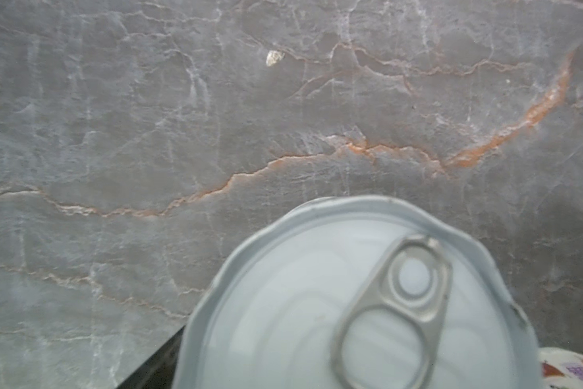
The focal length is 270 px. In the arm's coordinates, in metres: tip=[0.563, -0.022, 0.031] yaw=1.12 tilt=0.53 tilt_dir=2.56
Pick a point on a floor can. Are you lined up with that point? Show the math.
Floor can: at (354, 316)
Spot straight below the gripper: (325, 333)
Offset right in the picture ≈ 0.004 m
Offset up in the picture ≈ 0.022 m
Picture right, in the arm's axes = (cos(yaw), sin(yaw)) = (cos(1.12), sin(1.12)) = (0.436, 0.900)
Picture up, in the arm's axes = (-sin(yaw), cos(yaw)) = (-0.900, 0.436)
Move = offset right × picture right + offset up × picture up = 0.004 × (0.436, 0.900) + 0.022 × (-0.900, 0.436) = (-0.018, 0.013) m
Goal = tip + move = (0.563, -0.022) + (-0.018, 0.013) = (0.545, -0.009) m
Length of the move = √((-0.018)² + 0.013²) = 0.022 m
Lined up (within 0.02 m)? 0.022 ≥ 0.02, so no
